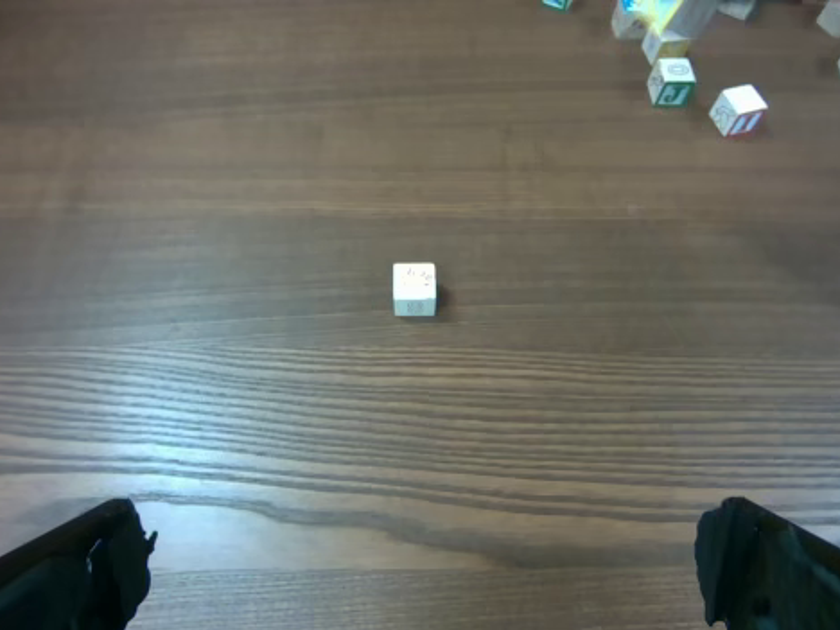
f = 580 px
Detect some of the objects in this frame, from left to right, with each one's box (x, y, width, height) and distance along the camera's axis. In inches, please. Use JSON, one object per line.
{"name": "small white cube", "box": [393, 262, 43, 54], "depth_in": 16.4}
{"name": "small white cube", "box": [610, 0, 36, 39], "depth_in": 22.5}
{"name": "small white cube", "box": [643, 29, 48, 36], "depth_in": 21.4}
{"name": "small white cube", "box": [648, 57, 48, 49], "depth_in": 20.5}
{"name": "small white cube", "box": [709, 84, 59, 52], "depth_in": 19.9}

